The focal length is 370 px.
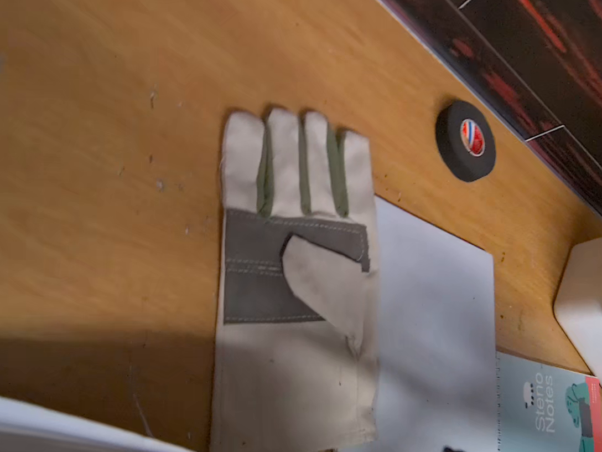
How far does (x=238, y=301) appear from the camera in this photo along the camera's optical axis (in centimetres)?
26.4

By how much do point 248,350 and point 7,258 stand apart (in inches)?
5.85

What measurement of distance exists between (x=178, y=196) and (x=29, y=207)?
0.274 feet

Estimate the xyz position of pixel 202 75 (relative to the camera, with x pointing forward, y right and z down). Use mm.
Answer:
(297, -73, -106)

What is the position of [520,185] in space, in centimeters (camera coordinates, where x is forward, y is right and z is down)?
(49.7, 30.1, -5.0)

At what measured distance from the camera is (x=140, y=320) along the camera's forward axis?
234mm

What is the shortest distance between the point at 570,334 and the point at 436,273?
243 millimetres

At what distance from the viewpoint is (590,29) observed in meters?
0.392

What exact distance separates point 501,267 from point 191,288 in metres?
0.364

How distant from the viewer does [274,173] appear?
29.9 cm

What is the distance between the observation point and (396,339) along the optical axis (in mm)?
329

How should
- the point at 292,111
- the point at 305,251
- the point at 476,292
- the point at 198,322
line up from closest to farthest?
the point at 198,322 → the point at 305,251 → the point at 292,111 → the point at 476,292

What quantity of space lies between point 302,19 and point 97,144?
0.222 m

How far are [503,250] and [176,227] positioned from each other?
38.3 cm

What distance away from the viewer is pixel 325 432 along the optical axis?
0.274m

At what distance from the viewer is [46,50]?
0.247 meters

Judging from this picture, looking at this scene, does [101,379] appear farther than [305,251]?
No

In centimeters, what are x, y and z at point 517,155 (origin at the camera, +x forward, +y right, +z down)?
(51.1, 30.2, -9.0)

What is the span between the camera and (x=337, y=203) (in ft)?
1.067

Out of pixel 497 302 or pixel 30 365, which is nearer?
pixel 30 365

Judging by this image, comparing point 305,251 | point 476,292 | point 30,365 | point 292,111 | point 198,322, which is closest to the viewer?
point 30,365

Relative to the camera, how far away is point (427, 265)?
1.213ft

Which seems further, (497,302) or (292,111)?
(497,302)
